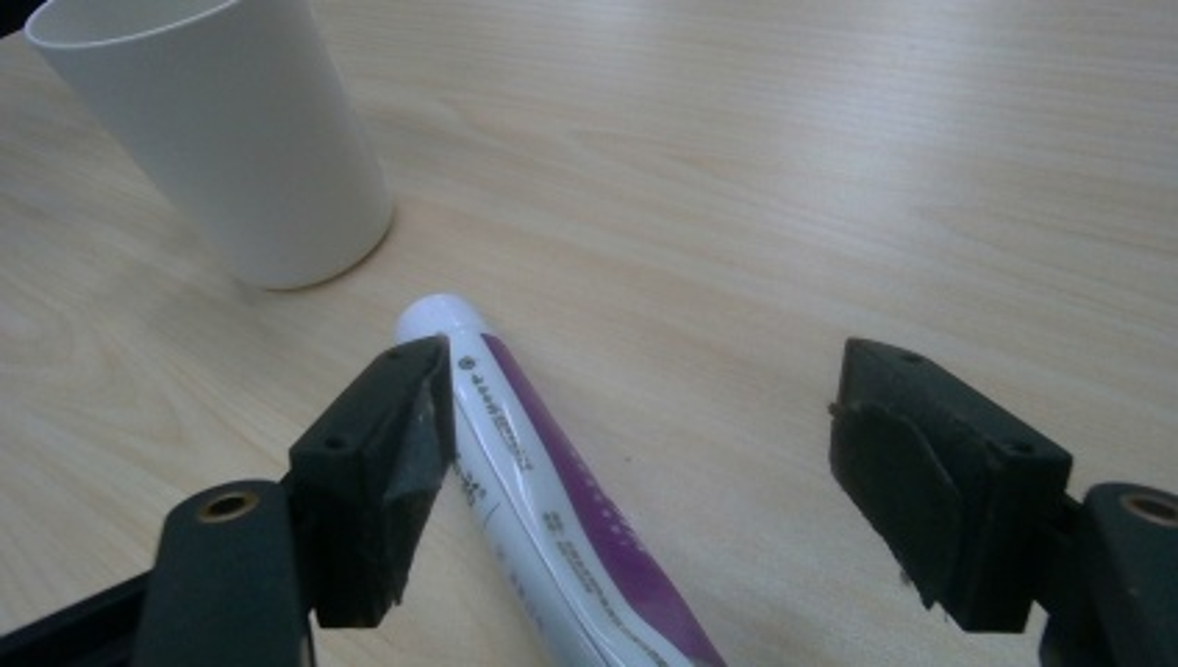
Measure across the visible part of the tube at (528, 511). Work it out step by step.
Actual span ≈ 2.8 cm
Edge pixels: (490, 539), (588, 470)
Span in the image = √((588 - 490)² + (539 - 470)²) = 120 px
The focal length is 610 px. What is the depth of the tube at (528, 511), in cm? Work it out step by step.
Depth = focal length × actual span / span in the image = 610 × 2.8 / 120 = 14.2 cm
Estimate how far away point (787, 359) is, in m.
0.184
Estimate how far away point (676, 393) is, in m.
0.181
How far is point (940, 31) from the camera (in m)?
0.287
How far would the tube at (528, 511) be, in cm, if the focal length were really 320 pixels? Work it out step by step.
Depth = focal length × actual span / span in the image = 320 × 2.8 / 120 = 7.5 cm
